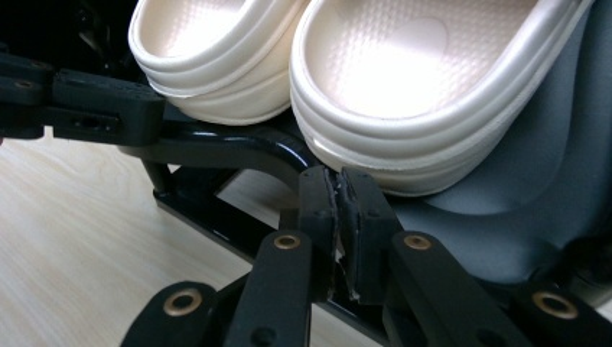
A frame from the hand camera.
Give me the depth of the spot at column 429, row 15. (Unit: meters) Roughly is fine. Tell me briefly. The camera is 0.12 metres from the spot at column 429, row 15.
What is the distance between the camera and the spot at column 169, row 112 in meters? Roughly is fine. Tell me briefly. 0.17 metres, roughly.
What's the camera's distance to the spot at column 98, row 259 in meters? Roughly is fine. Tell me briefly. The camera is 0.23 metres from the spot at column 98, row 259.
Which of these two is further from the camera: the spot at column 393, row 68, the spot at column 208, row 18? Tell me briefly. Probably the spot at column 208, row 18.
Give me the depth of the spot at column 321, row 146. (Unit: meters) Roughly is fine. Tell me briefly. It's about 0.11 metres away.
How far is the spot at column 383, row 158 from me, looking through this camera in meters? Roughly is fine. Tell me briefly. It's roughly 0.11 metres from the lens.
